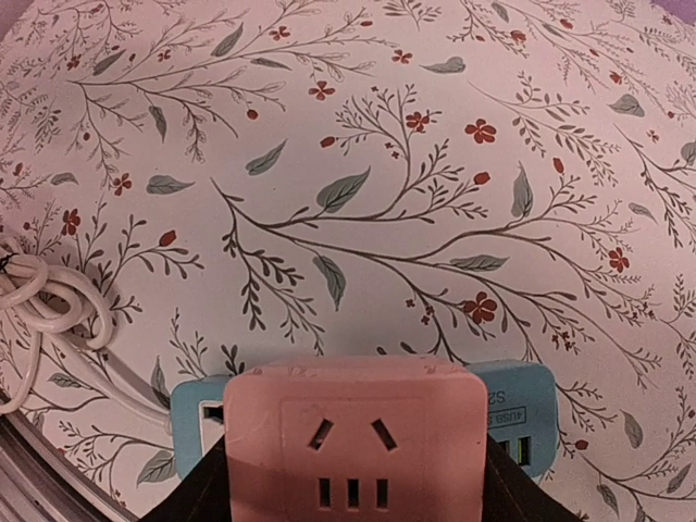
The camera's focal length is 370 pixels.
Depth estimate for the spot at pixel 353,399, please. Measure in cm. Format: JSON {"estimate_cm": 7.4}
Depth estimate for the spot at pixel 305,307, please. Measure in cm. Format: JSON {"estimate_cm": 17.1}
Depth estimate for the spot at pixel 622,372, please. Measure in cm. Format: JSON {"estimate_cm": 15.3}
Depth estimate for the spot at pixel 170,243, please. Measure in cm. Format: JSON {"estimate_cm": 18.2}
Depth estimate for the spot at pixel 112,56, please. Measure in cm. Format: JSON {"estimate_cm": 22.4}
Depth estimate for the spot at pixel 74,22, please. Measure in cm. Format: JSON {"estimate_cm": 24.5}
